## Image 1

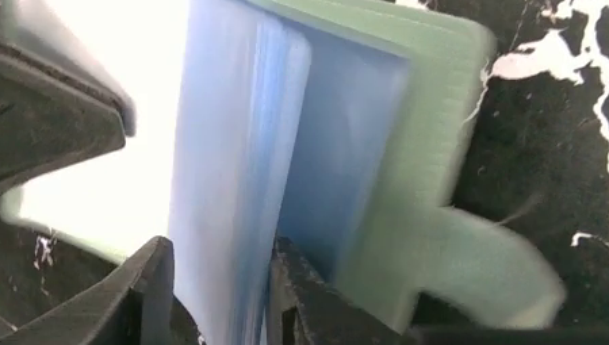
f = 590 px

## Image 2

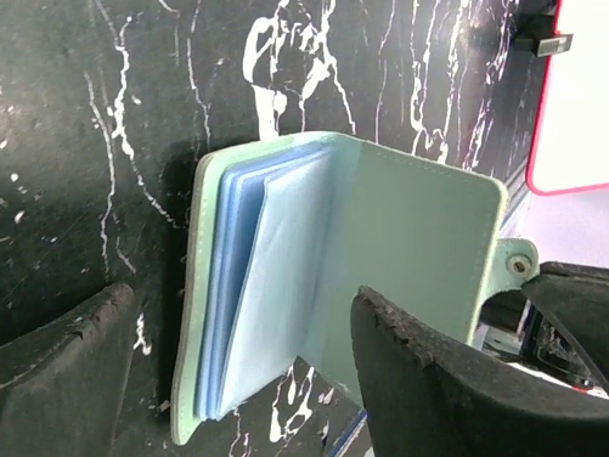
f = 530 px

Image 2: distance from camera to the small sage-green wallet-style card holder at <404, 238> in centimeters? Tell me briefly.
I'd say 19.3 cm.

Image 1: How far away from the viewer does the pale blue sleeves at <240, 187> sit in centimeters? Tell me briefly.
Around 15.1 cm.

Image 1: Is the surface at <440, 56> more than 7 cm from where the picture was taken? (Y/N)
Y

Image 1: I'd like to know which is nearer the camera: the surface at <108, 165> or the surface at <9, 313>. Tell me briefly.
It looks like the surface at <108, 165> is nearer.

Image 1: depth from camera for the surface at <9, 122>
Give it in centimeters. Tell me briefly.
15.4 cm from the camera.

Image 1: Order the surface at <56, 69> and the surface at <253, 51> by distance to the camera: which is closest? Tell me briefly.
The surface at <253, 51> is closer.

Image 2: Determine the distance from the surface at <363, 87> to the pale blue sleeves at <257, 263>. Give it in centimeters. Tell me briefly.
About 10.4 cm.

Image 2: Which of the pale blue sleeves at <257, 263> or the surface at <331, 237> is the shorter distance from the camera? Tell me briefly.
Closer: the pale blue sleeves at <257, 263>

